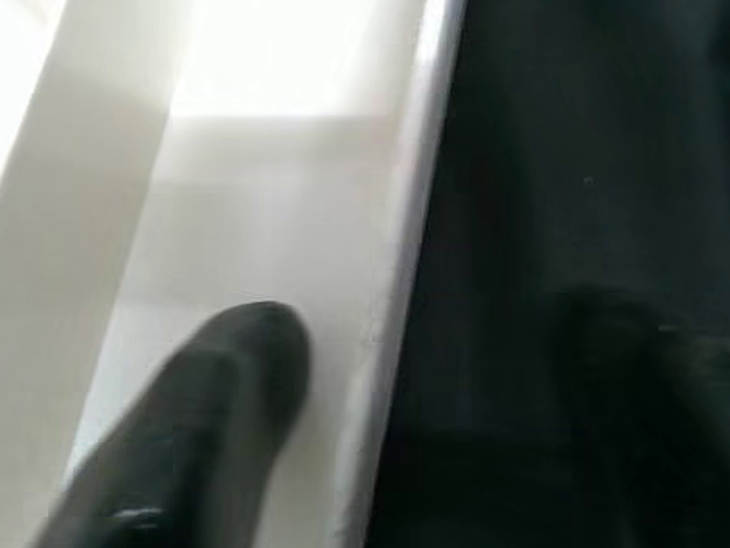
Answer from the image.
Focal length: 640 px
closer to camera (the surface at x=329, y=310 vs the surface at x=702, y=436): surface at x=702, y=436
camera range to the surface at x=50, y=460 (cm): 11.8
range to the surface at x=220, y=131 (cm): 14.6
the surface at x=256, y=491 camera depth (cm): 7.6
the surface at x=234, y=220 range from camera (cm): 13.6
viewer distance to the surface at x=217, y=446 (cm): 6.5
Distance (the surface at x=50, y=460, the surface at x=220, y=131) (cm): 7.7
